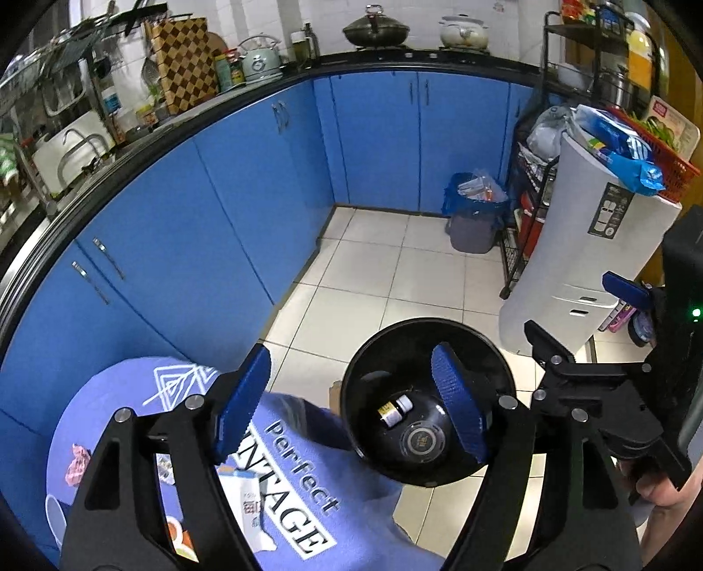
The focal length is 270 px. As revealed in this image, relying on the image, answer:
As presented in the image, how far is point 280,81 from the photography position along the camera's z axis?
2.446ft

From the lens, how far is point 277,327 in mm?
1007

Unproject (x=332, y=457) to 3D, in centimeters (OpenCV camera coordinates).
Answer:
(-1.6, 15.8, 20.8)

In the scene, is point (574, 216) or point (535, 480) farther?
point (535, 480)

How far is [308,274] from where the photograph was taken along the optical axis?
3.851 feet

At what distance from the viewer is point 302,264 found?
1163 millimetres

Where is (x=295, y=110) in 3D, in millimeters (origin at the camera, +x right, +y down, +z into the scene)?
(-209, -657, 869)

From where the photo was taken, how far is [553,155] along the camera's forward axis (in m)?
0.622

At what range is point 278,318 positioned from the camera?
1.037 m

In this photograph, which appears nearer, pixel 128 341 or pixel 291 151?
pixel 128 341

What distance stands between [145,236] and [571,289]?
1009 millimetres

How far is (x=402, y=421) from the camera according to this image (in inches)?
18.53

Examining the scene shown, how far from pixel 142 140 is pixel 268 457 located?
73.6cm

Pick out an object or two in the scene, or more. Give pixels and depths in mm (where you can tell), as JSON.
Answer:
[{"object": "purple cloth", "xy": [299, 475], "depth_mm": 188}, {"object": "blue liner", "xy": [458, 198], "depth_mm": 979}, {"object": "blue cabinets", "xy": [185, 229], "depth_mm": 552}, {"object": "wire rack", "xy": [527, 198]}, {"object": "pink crumpled scrap", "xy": [77, 466]}, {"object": "torn white wrapper", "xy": [248, 501], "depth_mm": 156}]

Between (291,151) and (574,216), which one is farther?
(291,151)

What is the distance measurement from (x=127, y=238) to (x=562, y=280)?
3.252 feet

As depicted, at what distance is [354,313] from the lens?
3.314 feet

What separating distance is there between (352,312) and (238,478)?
855 mm
